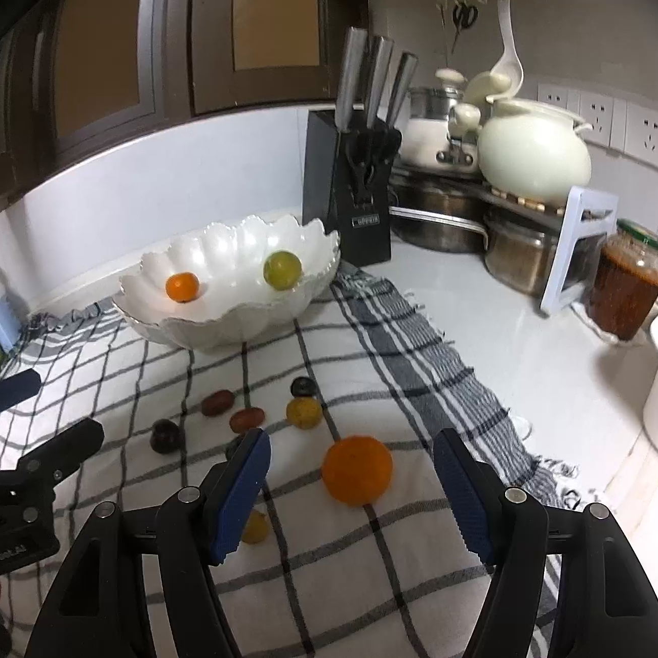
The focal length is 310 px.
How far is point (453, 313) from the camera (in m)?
0.35
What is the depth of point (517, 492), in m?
0.07
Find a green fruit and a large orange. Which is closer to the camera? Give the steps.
Green fruit: pixel (282, 270), depth ≈ 35.6 cm
Large orange: pixel (358, 471), depth ≈ 17.4 cm
Depths: 17.4 < 35.6
Closer to the camera: large orange
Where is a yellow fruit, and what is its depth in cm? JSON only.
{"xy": [254, 527], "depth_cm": 15.9}
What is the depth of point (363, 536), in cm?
16.8
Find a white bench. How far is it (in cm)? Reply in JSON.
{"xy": [489, 324], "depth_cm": 33.4}
